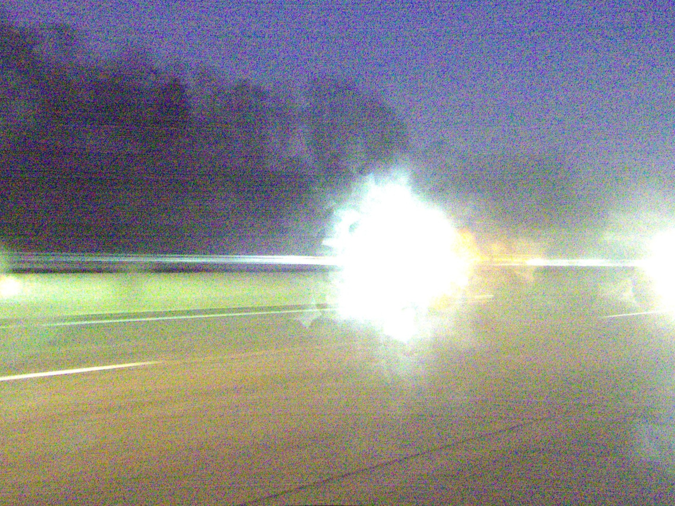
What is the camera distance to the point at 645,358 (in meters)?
6.40

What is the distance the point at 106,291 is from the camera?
386 inches

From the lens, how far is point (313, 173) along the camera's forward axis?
61563 mm

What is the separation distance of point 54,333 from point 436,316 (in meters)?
7.72

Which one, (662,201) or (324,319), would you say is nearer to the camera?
(324,319)

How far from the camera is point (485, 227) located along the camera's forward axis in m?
35.6

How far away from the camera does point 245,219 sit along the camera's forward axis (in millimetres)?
42500

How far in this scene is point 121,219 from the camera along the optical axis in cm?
3585

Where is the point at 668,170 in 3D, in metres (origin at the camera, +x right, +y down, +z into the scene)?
(20.93, -4.99, 26.83)

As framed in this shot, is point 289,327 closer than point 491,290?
Yes

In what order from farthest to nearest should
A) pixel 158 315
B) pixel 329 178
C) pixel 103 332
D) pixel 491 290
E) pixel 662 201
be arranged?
pixel 329 178 > pixel 662 201 > pixel 491 290 > pixel 158 315 > pixel 103 332

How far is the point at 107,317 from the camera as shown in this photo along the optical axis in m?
8.66

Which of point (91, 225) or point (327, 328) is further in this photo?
point (91, 225)

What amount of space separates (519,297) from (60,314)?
13.7 m

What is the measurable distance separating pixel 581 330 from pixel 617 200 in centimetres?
2377

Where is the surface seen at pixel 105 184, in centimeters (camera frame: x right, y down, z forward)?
(-2309, -654, 4082)

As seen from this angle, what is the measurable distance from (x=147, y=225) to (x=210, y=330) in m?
34.5

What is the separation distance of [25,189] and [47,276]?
36677 mm

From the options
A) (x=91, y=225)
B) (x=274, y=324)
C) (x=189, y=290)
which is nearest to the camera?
(x=274, y=324)

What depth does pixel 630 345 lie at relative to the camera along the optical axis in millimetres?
7258

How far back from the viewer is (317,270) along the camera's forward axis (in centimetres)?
1280

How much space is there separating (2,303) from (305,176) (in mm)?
53776

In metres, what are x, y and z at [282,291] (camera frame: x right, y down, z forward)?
(-1.64, 1.08, 12.11)
